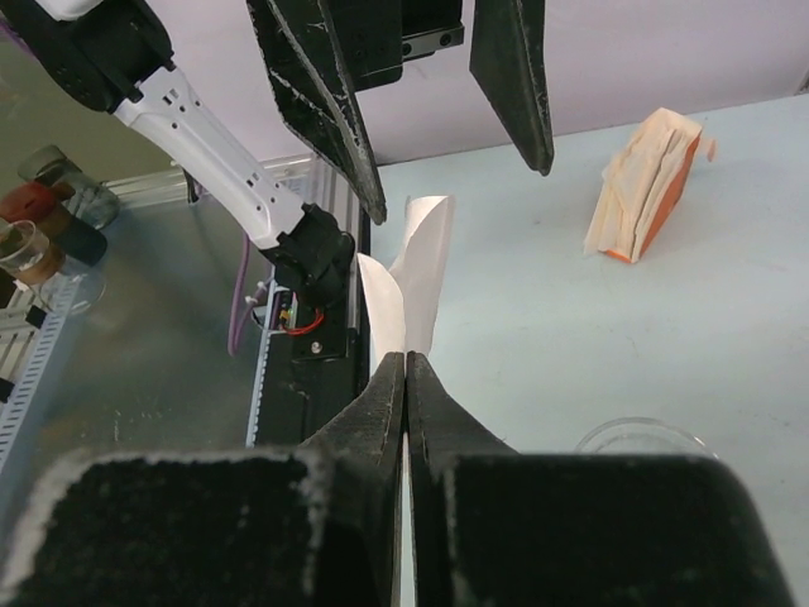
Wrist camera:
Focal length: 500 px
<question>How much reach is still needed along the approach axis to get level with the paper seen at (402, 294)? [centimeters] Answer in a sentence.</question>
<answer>Along the tool axis, the paper seen at (402, 294) sits beyond the tool tip by 2.4 centimeters.</answer>
